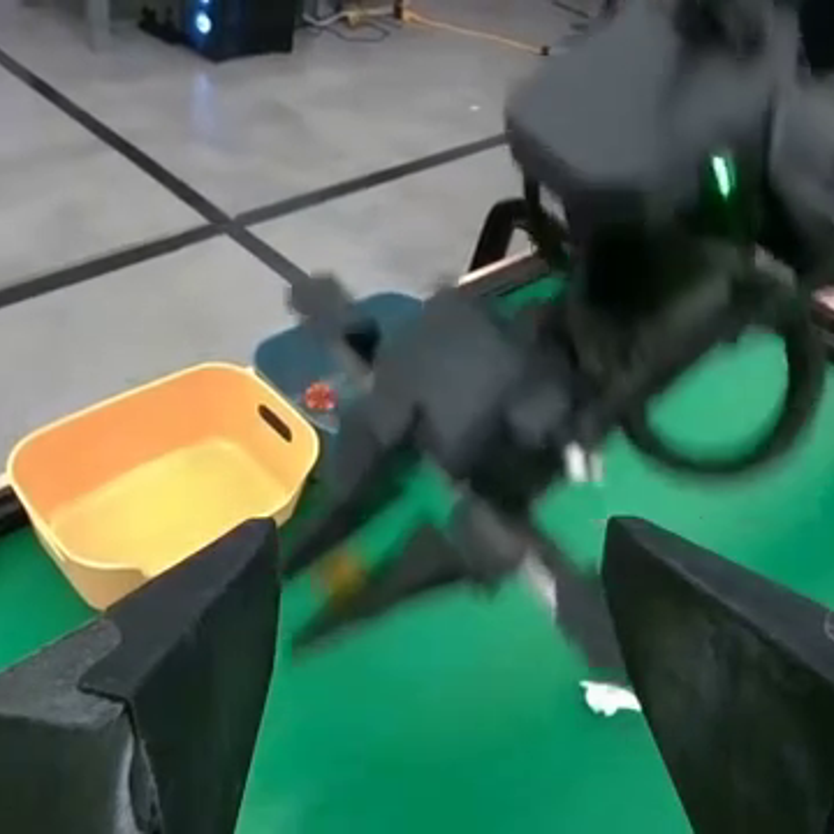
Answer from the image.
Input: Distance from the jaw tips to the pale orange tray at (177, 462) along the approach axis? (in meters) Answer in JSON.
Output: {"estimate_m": 0.339}
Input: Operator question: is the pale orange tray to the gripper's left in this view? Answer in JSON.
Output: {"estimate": true}
